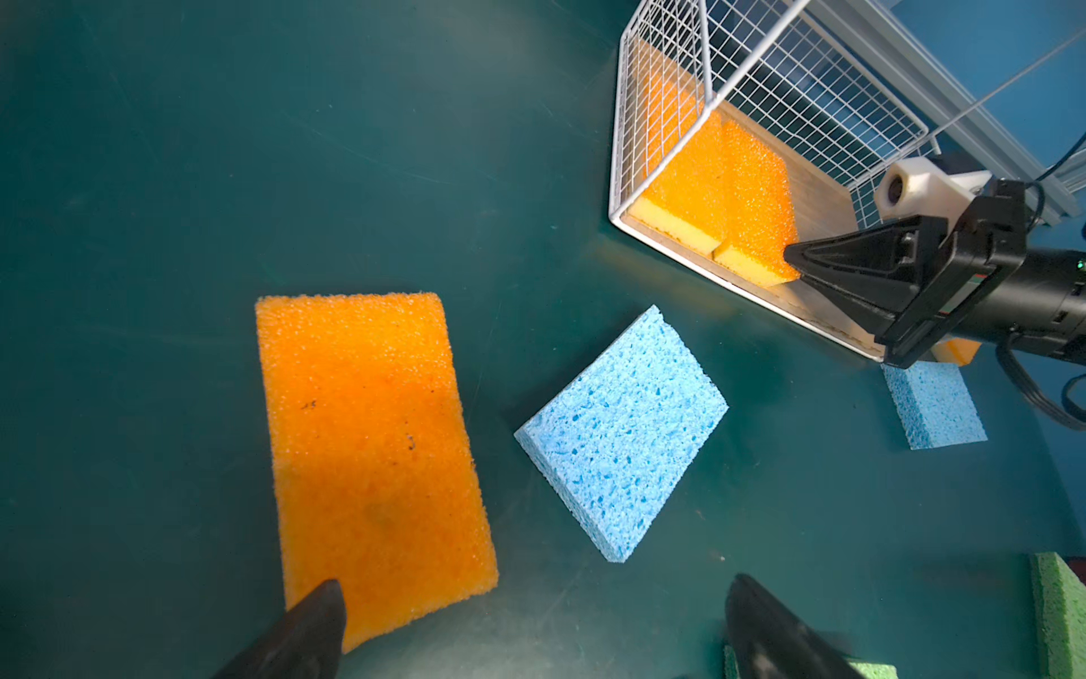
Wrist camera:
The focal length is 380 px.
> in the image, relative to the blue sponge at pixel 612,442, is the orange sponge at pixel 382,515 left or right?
Left.
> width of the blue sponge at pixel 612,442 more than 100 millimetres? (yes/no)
No.
